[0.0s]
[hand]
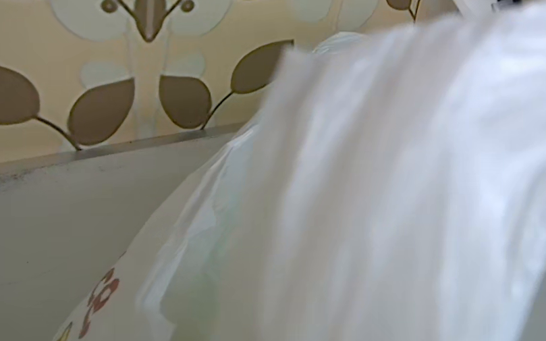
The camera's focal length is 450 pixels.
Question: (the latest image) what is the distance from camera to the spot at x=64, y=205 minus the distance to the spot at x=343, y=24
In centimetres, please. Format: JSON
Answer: {"estimate_cm": -14.3}

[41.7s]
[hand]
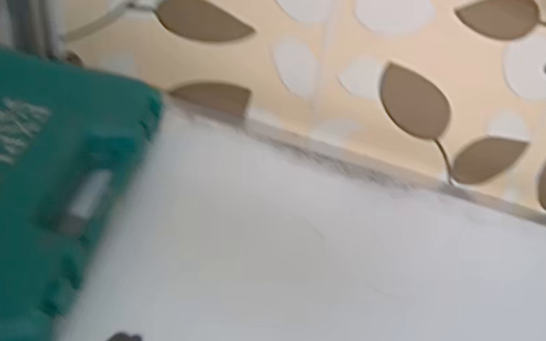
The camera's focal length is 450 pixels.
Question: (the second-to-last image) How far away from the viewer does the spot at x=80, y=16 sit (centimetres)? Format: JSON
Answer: {"estimate_cm": 54.6}

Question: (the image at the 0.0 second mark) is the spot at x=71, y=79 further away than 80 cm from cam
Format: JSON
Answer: {"estimate": false}

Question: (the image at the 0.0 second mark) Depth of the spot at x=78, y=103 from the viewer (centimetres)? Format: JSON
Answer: {"estimate_cm": 61.3}

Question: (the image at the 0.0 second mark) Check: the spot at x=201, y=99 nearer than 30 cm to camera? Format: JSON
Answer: {"estimate": false}

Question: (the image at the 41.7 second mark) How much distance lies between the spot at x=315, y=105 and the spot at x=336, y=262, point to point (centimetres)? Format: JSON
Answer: {"estimate_cm": 17.8}

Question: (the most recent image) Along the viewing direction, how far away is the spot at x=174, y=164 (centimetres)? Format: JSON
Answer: {"estimate_cm": 49.6}

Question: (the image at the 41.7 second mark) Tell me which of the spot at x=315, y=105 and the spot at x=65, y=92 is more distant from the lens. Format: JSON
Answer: {"estimate": "spot at x=315, y=105"}

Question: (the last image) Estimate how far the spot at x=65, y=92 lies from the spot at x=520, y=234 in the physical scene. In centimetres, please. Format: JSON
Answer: {"estimate_cm": 50.3}

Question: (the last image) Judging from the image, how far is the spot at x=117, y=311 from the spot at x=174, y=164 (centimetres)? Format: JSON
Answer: {"estimate_cm": 14.5}

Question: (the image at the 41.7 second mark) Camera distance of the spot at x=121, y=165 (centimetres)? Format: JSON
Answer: {"estimate_cm": 43.1}

